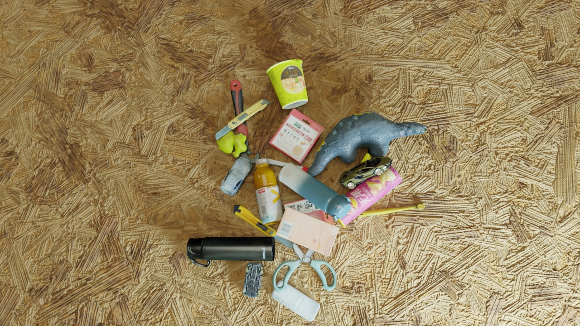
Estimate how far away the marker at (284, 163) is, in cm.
123.1
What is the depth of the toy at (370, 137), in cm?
118.6
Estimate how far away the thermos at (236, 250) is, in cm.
118.2
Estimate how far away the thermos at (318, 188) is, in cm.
114.6
